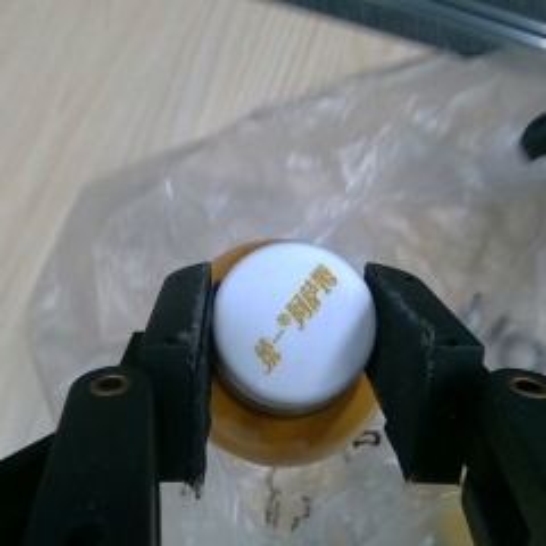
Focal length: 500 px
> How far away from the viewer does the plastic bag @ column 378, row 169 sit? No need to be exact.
30 cm
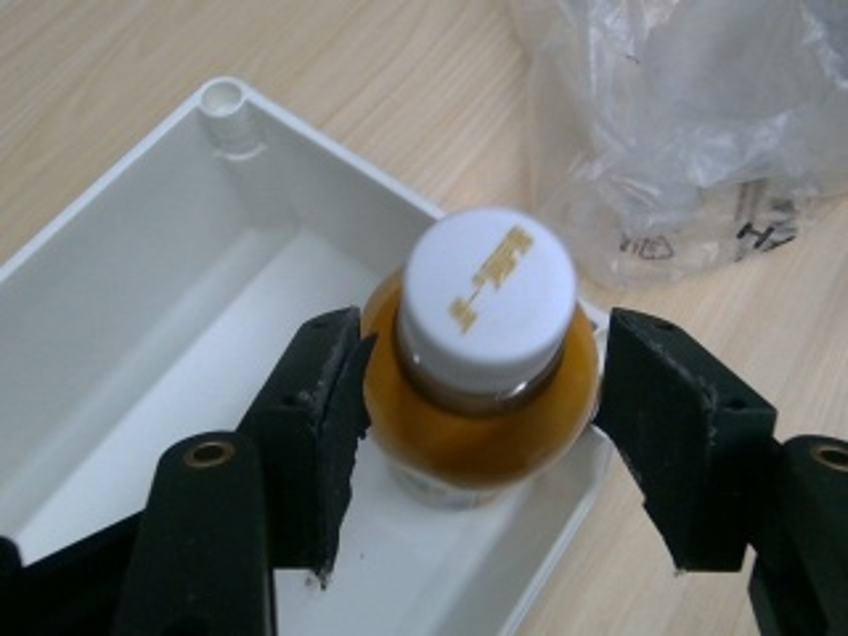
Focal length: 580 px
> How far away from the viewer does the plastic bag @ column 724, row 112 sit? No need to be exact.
23 cm
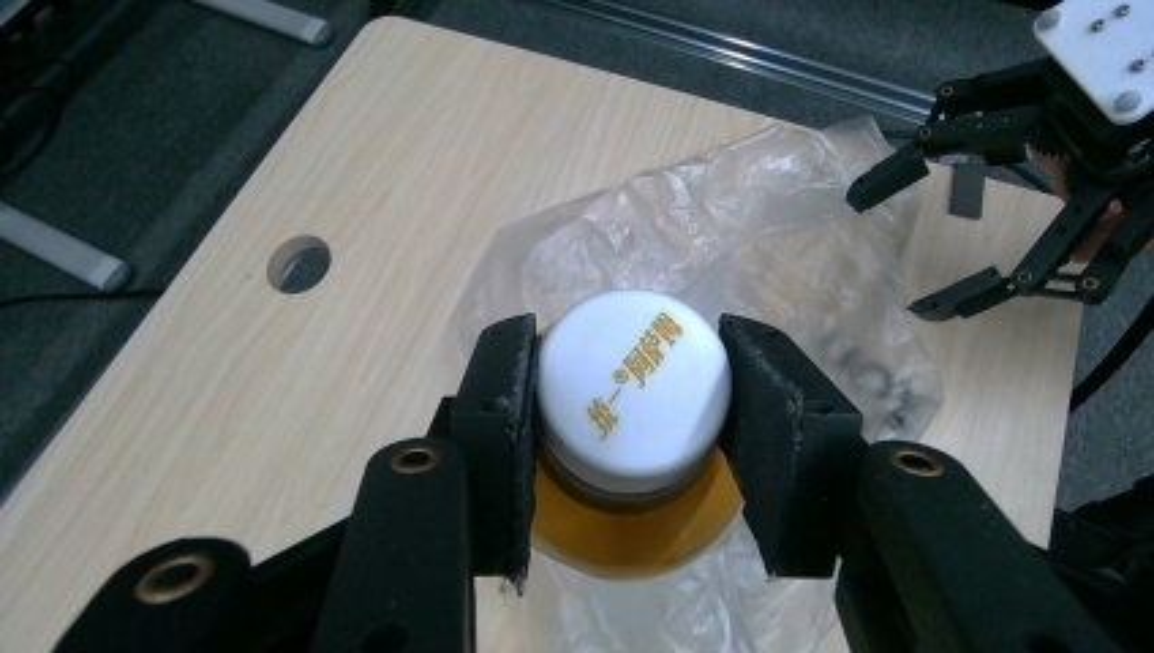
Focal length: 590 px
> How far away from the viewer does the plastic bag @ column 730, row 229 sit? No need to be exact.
40 cm
